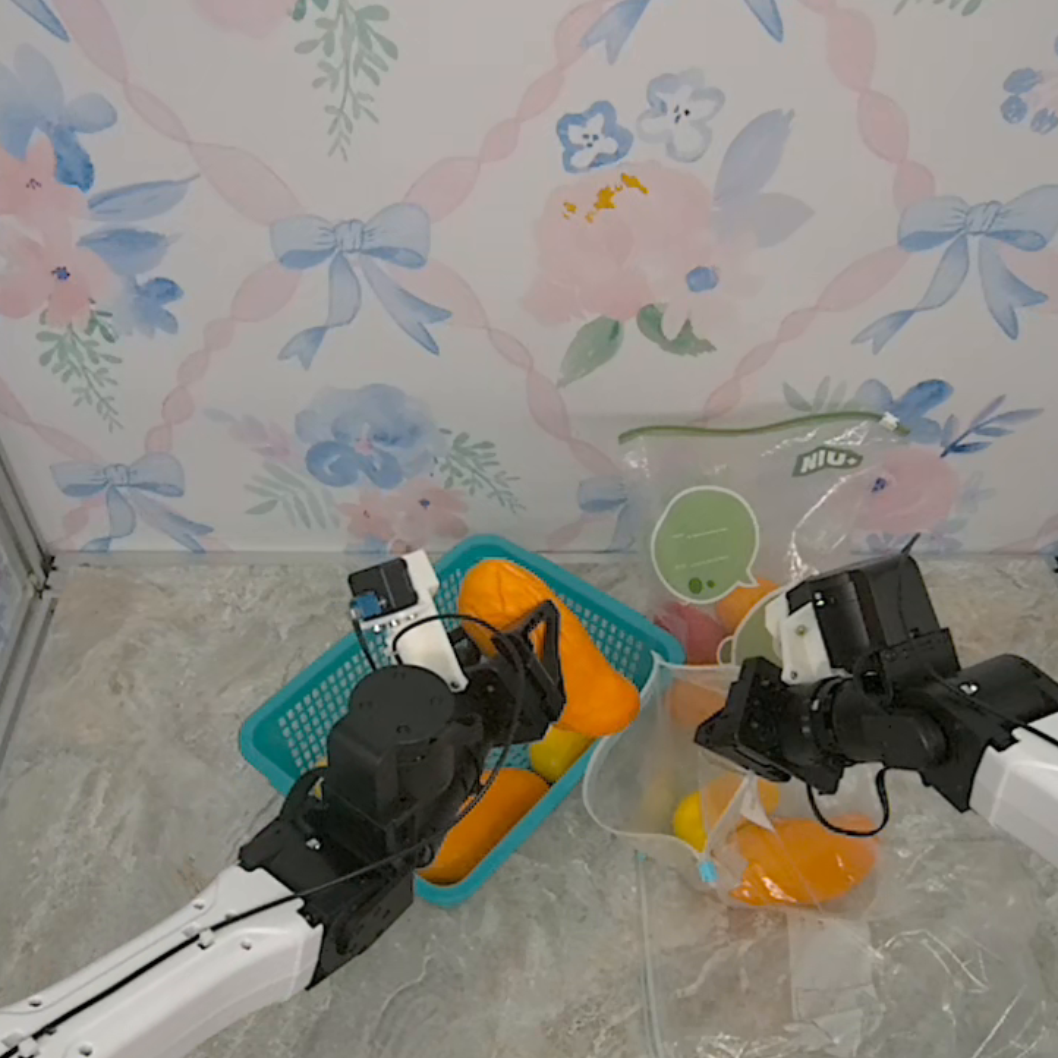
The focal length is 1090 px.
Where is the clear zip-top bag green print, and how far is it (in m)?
(723, 509), 0.975 m
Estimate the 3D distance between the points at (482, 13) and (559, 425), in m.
0.39
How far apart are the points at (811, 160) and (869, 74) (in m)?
0.08
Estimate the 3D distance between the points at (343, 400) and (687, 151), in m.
0.40
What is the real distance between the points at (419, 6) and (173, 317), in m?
0.36
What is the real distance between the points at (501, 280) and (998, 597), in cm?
64.4
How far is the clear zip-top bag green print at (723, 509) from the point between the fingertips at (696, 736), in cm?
24.2
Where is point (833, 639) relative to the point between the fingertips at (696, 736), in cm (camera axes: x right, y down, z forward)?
5.4, -6.9, -16.3
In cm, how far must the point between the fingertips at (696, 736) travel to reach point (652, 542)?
20.9
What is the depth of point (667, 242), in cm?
98.0
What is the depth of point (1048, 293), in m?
1.02
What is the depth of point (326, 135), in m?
0.91
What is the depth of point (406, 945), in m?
0.95
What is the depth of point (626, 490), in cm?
95.4
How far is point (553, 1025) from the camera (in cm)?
90.4
